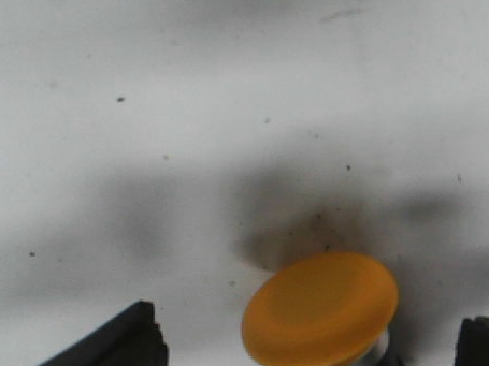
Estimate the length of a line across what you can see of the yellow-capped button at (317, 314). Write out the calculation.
Real size ≈ 3.8 cm
Opposite edges: (244, 344), (396, 284)
Size in the image = √((396 − 244)² + (344 − 284)²) = 163 px
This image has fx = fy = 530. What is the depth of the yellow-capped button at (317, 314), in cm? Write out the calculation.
Distance = focal length × real size / size in the image = 530 × 3.8 / 163 = 12.4 cm
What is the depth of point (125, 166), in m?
0.126
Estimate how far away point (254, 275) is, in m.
0.142
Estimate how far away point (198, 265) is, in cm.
13.8
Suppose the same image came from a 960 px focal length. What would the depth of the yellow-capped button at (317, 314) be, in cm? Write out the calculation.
Distance = focal length × real size / size in the image = 960 × 3.8 / 163 = 22.4 cm
